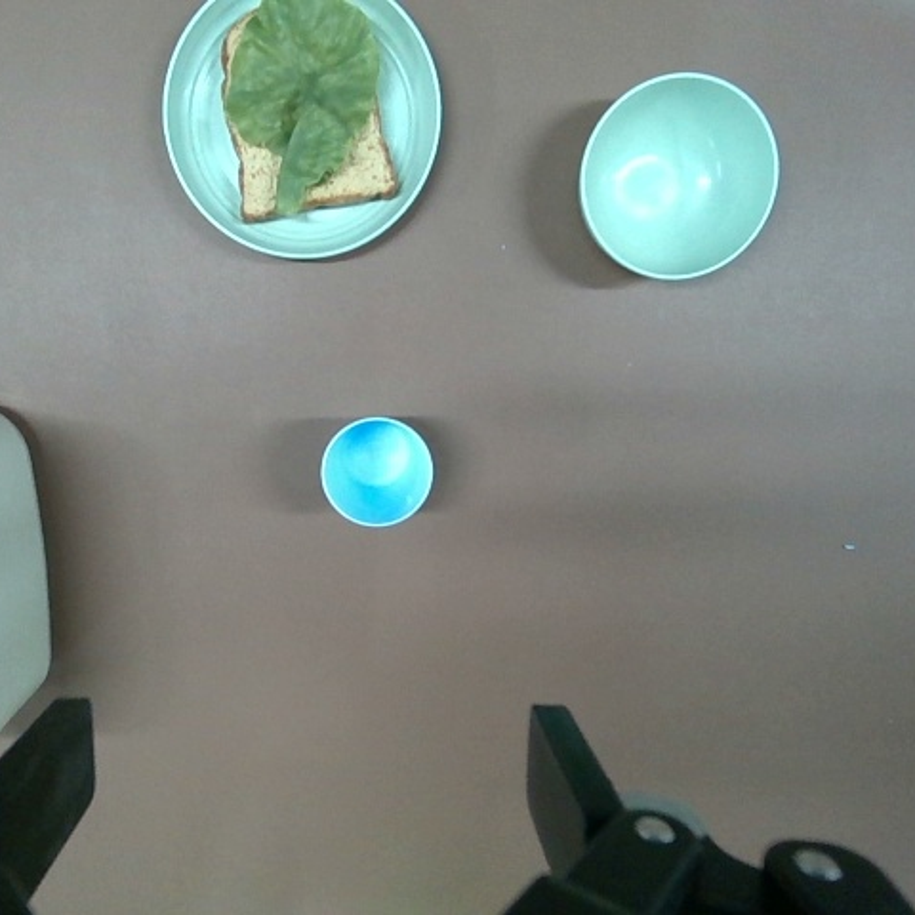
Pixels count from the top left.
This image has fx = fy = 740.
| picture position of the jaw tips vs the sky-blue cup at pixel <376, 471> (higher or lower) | Lower. |
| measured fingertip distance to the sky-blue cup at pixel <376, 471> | 43.1 cm. |
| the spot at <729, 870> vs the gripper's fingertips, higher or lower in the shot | Lower. |
